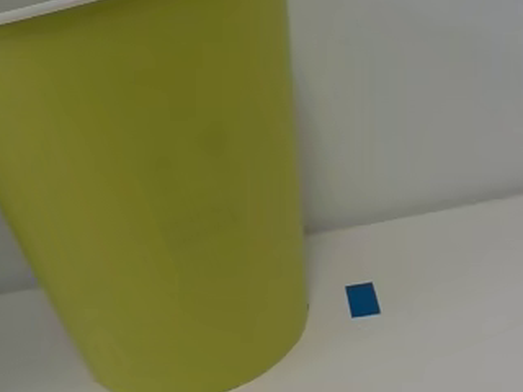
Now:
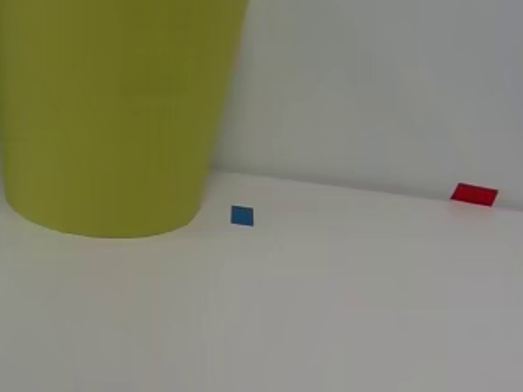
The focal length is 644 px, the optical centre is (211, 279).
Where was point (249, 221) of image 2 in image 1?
[371, 307]
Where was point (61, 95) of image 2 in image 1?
[105, 268]
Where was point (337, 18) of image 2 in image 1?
[404, 17]
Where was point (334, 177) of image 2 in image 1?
[454, 194]
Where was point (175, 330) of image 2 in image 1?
out of view
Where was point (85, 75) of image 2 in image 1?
[125, 240]
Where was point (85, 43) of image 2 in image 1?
[111, 206]
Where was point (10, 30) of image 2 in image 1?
[25, 213]
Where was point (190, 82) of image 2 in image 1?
[251, 196]
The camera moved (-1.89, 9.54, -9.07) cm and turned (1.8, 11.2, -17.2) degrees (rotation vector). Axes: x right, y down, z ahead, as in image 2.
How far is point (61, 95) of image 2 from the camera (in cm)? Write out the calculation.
Same point in image 1: (105, 268)
Lens distortion: small
Corrected for the turn = (105, 268) rotated by (-1.8, -11.2, 17.2) degrees = (-23, 236)
Shift in y = 236 - 95 = 141 px
Pixels from centre = 236 - 279 = -43 px
Depth = (focal length * move down - pixels from centre * move ahead) / shift = (644 * 9.54 - (-43) * (-9.07)) / 141 = (6143.76 - 390.01) / 141 = 5753.75 / 141 = 40.8 cm
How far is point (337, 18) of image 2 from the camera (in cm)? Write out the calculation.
Same point in image 1: (404, 17)
Lens distortion: small
Corrected for the turn = (404, 17) rotated by (-1.8, -11.2, 17.2) degrees = (334, 98)
Shift in y = 98 - 18 = 80 px
Pixels from centre = 98 - 279 = -181 px
Depth = (focal length * move down - pixels from centre * move ahead) / shift = (644 * 9.54 - (-181) * (-9.07)) / 80 = (6143.76 - 1641.67) / 80 = 4502.09 / 80 = 56.3 cm
